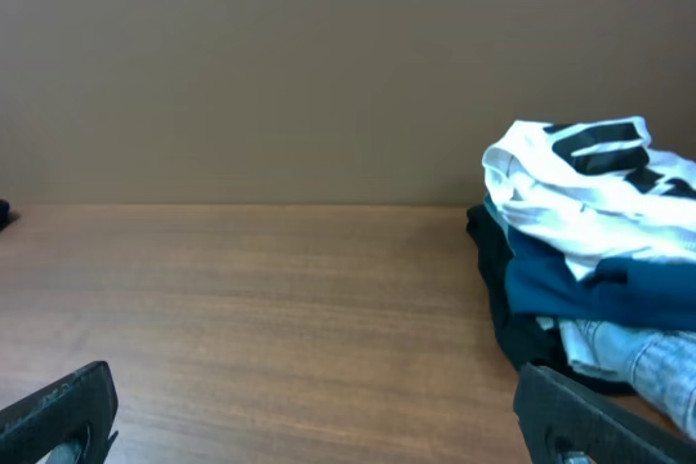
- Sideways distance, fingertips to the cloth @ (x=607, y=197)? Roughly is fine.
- Right: 22 cm
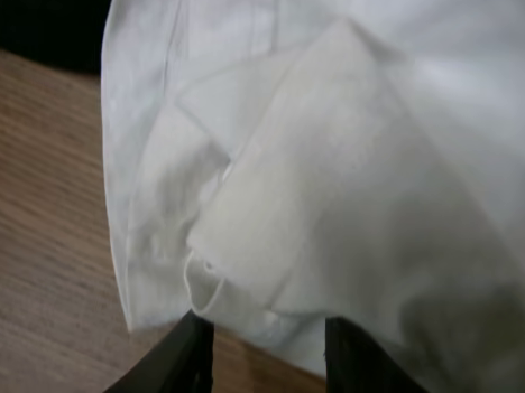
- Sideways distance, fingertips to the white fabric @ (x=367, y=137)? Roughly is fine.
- Right: 3 cm
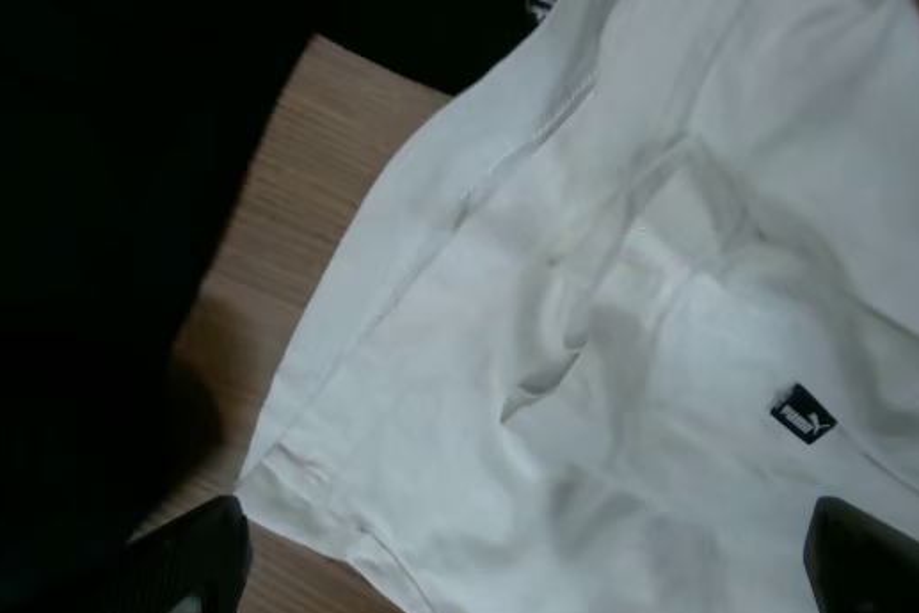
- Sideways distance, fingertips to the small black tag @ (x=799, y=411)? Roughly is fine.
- Right: 9 cm
